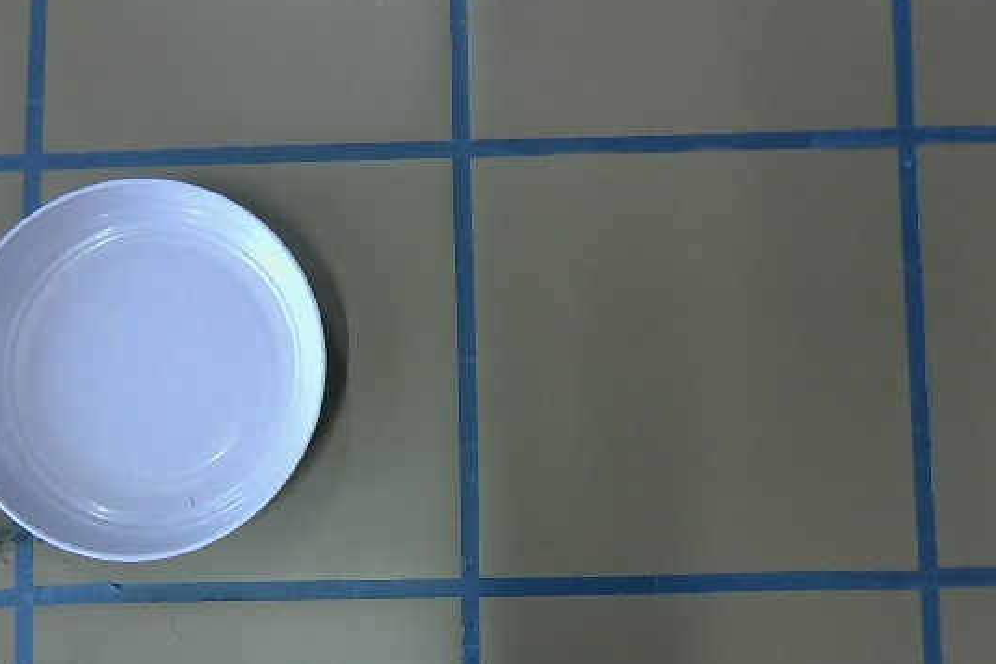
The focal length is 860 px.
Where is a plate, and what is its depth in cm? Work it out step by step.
Location: (136, 346)
Endpoints: (135, 179), (135, 558)
Apparent size = 558 - 179 = 379 px
Physical size: about 19.7 cm
Distance = focal length * physical size / apparent size = 860 * 19.7 / 379 = 44.7 cm
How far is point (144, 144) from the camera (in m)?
0.477
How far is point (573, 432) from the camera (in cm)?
45.7
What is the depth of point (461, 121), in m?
0.473
